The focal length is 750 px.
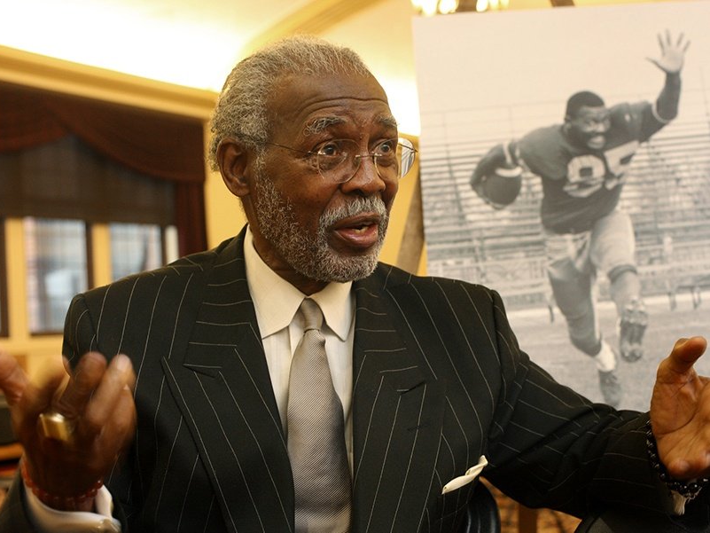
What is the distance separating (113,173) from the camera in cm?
790

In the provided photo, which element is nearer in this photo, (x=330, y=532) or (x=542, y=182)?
(x=330, y=532)

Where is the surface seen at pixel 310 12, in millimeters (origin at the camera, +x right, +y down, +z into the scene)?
(-418, -2393, 7066)

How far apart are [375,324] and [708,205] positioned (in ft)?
3.22

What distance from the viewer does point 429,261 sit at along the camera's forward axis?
1.92 meters

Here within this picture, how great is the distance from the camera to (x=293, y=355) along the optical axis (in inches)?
55.1

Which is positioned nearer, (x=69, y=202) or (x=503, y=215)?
(x=503, y=215)

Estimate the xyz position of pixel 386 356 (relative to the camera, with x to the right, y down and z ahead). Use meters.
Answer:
(0.06, 0.17, 1.43)

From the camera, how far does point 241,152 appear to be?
157 cm

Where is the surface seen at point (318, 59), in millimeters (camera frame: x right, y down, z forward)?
(-71, -404, 1463)

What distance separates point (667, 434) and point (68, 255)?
743 centimetres

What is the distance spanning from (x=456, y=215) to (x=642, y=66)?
630 mm

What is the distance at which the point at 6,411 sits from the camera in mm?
3334

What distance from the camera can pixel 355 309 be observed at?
1.55 m

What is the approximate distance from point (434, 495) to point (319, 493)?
0.20 m

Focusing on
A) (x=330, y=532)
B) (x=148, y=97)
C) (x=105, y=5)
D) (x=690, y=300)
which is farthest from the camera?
(x=148, y=97)

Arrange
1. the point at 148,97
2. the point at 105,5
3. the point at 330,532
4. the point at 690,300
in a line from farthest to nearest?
the point at 148,97
the point at 105,5
the point at 690,300
the point at 330,532

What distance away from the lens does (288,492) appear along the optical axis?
1.26 metres

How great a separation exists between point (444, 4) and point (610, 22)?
1.60ft

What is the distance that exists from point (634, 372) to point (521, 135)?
66cm

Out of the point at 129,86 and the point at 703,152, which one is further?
the point at 129,86

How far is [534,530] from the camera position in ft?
6.46

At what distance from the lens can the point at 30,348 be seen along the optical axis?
7298 millimetres
